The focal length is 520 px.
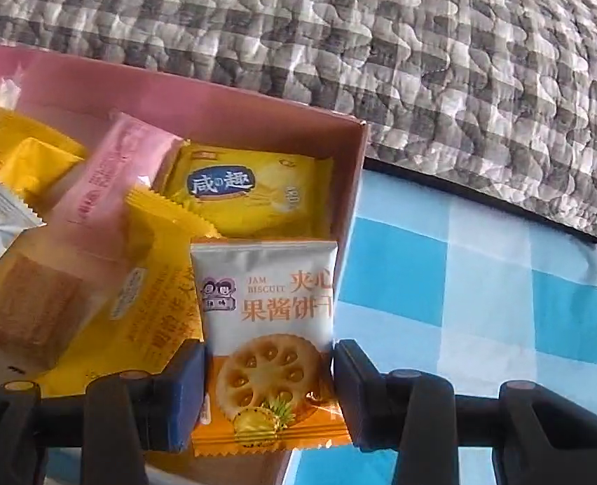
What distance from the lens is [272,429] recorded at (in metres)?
0.14

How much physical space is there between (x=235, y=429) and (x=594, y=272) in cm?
26.3

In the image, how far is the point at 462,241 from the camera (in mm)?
293

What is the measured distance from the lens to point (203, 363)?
137 mm

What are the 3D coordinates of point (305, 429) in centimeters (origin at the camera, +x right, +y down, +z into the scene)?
(0.2, 5.1, 13.7)

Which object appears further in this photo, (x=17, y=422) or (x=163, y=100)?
(x=163, y=100)

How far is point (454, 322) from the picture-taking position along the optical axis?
0.26 meters

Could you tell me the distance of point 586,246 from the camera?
1.009 ft

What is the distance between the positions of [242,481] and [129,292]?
0.268 ft

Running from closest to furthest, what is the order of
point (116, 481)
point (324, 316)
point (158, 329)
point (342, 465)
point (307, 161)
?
1. point (116, 481)
2. point (324, 316)
3. point (158, 329)
4. point (342, 465)
5. point (307, 161)

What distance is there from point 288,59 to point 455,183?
128 millimetres

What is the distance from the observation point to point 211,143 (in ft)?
0.95

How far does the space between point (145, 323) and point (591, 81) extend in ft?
1.02

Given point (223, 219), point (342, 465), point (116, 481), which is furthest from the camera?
point (223, 219)

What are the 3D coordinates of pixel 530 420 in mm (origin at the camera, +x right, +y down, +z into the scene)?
(39, 30, 77)

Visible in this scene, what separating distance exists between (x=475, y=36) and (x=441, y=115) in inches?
2.47

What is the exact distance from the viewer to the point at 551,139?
292 mm

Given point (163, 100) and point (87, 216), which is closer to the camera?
point (87, 216)

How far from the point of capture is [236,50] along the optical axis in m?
0.30

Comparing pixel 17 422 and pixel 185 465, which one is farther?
pixel 185 465

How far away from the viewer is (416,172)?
1.024ft

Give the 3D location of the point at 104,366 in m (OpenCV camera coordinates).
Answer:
(-0.070, 0.045, 0.177)

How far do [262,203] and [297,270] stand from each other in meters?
0.10
